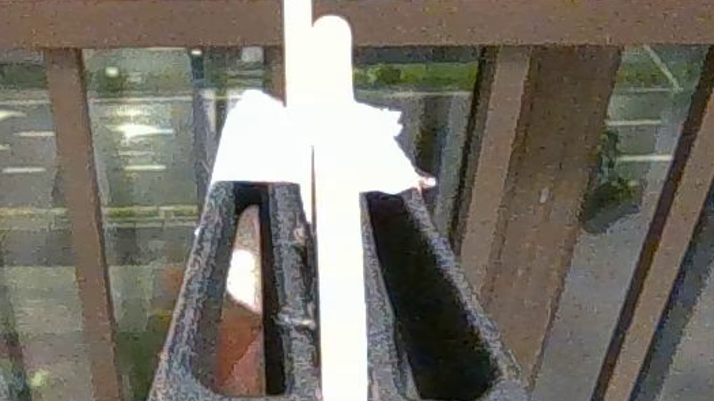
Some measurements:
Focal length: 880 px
[request] Pixel column 384, row 80 is how far from the camera?
[reply] It's roughly 51.2 cm from the lens.
[request] Camera distance of pixel column 600, row 320?
[reply] Pixel column 600, row 320 sits about 66.5 cm away.
[request] Now find how far pixel column 520, row 124 is from pixel column 619, row 373.
[reply] Approximately 24.2 cm.
[request] Based on this photo, what's the distance between pixel column 637, row 140 and pixel column 703, row 229?
[reply] Approximately 9.2 cm.
[request] how far away is pixel column 703, row 229 from the camera in this shot
[reply] Maybe 60.3 cm.
